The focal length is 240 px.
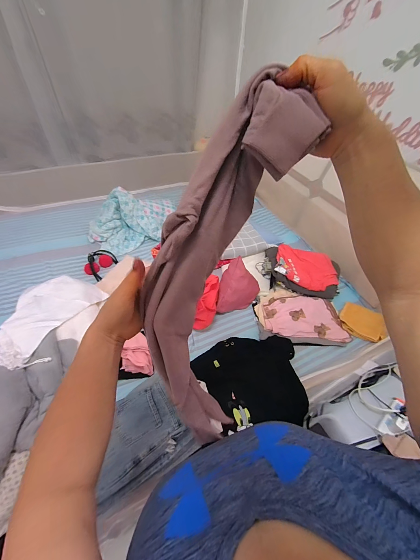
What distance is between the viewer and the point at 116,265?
134.3cm

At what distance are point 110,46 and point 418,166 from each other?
2.15 meters

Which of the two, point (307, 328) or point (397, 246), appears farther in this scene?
point (307, 328)

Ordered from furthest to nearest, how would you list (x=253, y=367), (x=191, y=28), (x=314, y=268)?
(x=191, y=28)
(x=314, y=268)
(x=253, y=367)

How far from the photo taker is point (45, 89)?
5.327 ft

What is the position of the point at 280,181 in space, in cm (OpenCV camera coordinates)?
(47.4, -65.9, 158.0)

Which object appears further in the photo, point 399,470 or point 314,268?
point 314,268

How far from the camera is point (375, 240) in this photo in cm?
27.3

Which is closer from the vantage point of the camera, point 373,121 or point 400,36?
point 373,121

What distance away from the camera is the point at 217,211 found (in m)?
0.29

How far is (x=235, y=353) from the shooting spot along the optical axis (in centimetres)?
102.2

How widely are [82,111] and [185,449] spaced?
2316 mm

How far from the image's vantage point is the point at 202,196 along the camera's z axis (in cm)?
27.5

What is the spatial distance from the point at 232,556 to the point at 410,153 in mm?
1487

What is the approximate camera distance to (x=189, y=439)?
27.71 inches

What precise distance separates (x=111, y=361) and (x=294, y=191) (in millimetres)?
1540

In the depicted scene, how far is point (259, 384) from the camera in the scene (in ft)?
3.15

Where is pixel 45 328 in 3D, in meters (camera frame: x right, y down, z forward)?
(-0.615, 0.180, 0.882)

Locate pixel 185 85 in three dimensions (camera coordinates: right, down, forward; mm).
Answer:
(-213, -1660, 2014)

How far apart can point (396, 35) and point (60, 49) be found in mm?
1954

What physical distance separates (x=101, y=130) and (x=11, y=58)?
615mm

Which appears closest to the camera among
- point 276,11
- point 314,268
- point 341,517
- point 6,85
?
point 341,517

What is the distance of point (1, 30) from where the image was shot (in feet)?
4.51
